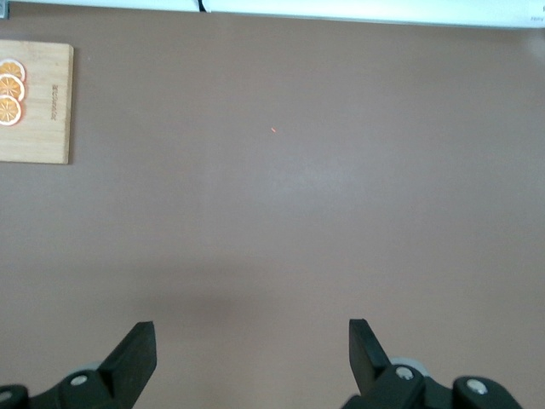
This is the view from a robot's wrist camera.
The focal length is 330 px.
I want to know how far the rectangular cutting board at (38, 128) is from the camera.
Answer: About 25.4 inches.
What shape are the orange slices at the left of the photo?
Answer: Round
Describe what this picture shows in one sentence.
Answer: A mostly bare grey-brown surface is seen from above, with part of a light wooden board decorated with orange slices at the left and two black gripper fingers at the bottom.
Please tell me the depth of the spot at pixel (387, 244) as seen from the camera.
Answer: The depth is 26.9 inches.
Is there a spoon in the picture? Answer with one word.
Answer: No
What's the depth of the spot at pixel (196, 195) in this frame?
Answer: Depth: 26.5 inches.
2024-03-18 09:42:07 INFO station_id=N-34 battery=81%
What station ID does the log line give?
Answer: N-34
